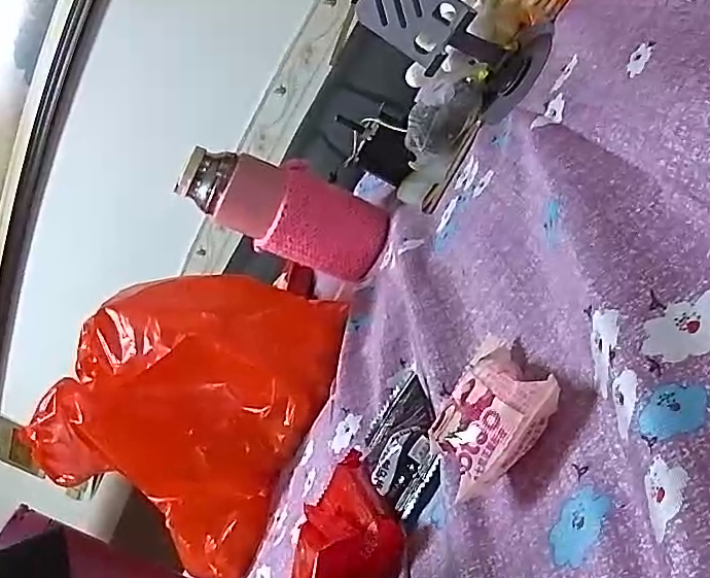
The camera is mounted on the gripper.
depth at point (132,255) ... 80.2 in
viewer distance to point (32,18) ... 64.2 in
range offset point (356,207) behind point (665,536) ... 17.3 in
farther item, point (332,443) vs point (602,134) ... point (332,443)
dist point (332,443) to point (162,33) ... 64.4 in
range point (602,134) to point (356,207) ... 12.7 in
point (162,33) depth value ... 66.1 in
